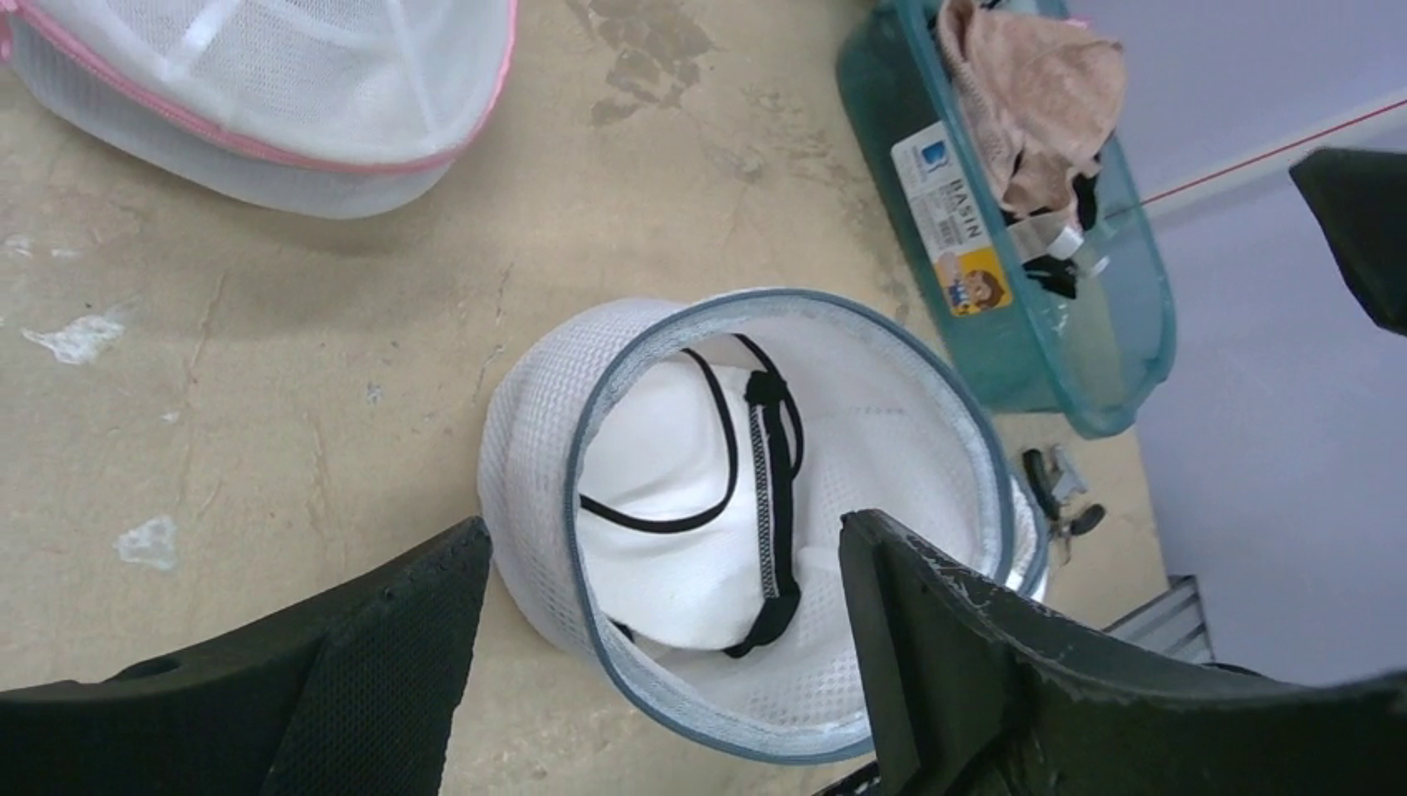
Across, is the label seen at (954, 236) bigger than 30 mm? Yes
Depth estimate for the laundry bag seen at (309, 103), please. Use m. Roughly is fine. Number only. 0.19
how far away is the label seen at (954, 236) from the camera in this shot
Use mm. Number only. 467
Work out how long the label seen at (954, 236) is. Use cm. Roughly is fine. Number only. 12
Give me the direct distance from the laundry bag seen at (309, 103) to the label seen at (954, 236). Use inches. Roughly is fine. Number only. 15
